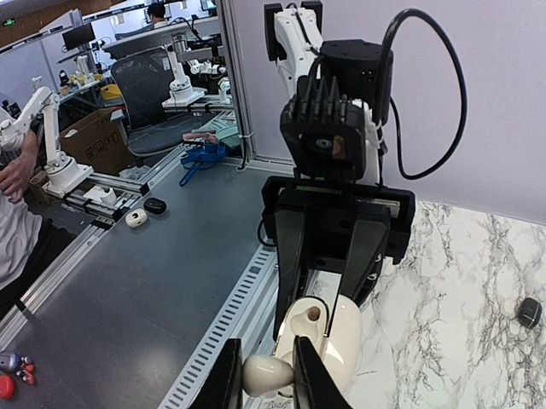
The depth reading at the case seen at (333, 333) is 118 millimeters.
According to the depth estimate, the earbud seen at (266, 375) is 84 millimeters from the camera.
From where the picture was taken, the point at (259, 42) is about 608 millimeters away.
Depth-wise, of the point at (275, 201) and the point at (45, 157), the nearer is the point at (275, 201).
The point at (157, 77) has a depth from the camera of 2071 millimeters.
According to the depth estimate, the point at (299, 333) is 136 millimeters from the camera.
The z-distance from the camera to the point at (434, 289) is 426 millimeters.
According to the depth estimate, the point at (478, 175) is 562 millimeters from the camera.
